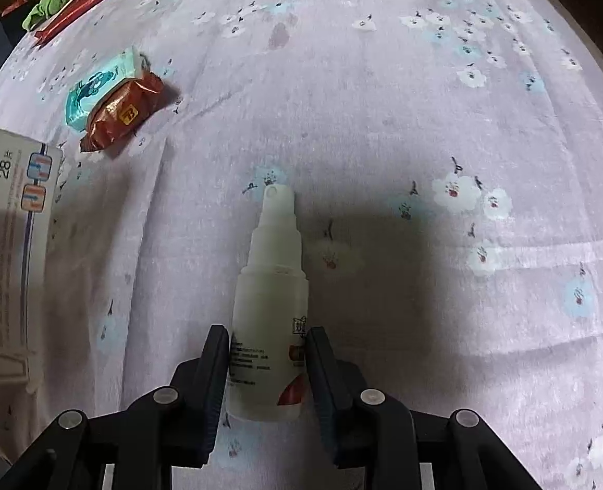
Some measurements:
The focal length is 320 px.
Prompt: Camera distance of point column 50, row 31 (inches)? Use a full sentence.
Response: Seen from the camera, point column 50, row 31 lies at a depth of 12.1 in.

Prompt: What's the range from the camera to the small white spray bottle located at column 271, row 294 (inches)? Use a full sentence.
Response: From the lens, the small white spray bottle located at column 271, row 294 is about 4.5 in away.

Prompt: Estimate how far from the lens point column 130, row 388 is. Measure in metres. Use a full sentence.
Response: From the viewpoint of this photo, point column 130, row 388 is 0.136 m away.

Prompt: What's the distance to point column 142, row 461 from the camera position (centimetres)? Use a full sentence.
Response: Point column 142, row 461 lies at roughly 5.0 cm from the camera.

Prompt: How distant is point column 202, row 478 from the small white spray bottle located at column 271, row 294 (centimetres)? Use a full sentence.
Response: From the small white spray bottle located at column 271, row 294 to point column 202, row 478 it is 9.7 cm.

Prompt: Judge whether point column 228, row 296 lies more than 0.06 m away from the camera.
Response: yep

